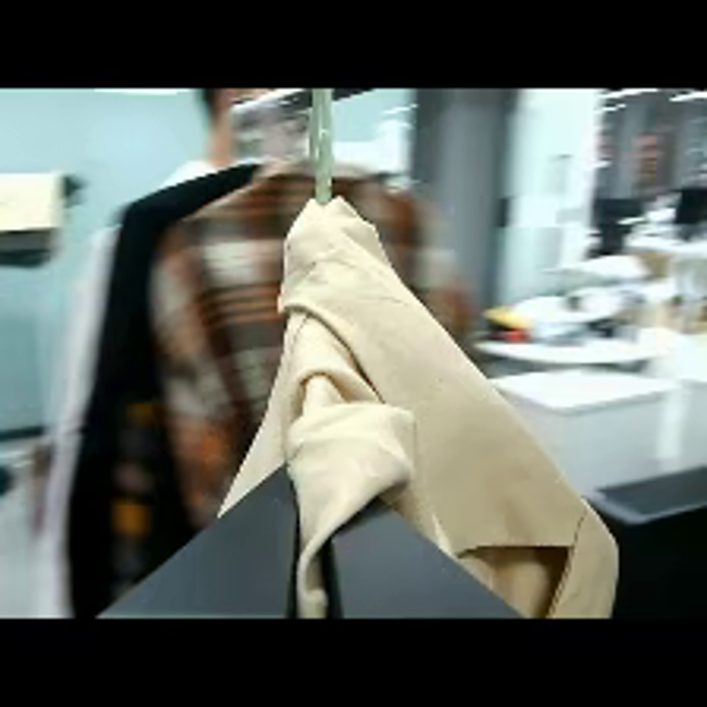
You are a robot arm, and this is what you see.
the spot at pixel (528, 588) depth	15.4 cm
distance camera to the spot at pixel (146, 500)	78.6 cm
